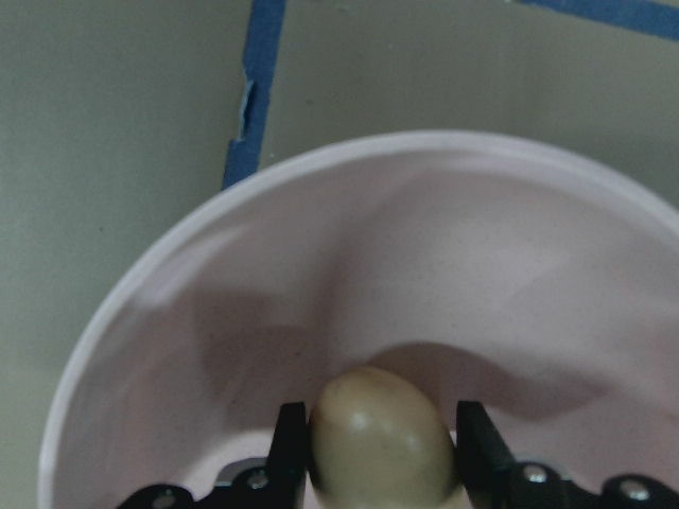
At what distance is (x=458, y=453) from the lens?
14.7 cm

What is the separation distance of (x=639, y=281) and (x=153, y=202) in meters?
0.153

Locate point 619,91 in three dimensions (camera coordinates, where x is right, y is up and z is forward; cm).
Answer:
(8.7, 5.2, 15.5)

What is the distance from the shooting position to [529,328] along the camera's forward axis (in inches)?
6.03

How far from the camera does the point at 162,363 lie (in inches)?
6.14

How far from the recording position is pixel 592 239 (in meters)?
0.150

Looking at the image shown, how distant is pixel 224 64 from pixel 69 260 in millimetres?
78

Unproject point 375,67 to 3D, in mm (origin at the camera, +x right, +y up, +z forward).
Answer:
(10, 58, 151)

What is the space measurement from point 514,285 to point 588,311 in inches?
0.98

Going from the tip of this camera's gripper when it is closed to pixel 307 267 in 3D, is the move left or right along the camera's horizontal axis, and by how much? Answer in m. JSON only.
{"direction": "left", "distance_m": 0.023}

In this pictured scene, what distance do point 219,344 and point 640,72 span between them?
0.158 m

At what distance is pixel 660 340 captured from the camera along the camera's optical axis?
0.512ft

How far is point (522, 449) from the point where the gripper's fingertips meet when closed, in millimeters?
47

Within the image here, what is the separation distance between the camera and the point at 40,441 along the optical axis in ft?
0.534

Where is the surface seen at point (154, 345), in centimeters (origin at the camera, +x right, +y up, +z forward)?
(-5.9, -2.8, 15.5)

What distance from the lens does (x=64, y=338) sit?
0.158 metres

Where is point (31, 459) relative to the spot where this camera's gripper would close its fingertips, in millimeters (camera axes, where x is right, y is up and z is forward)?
(-116, -11, 3)

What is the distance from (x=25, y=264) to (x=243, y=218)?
71 mm

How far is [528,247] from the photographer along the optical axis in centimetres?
14.8

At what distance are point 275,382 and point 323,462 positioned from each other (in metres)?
0.031

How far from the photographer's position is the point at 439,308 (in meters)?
0.153
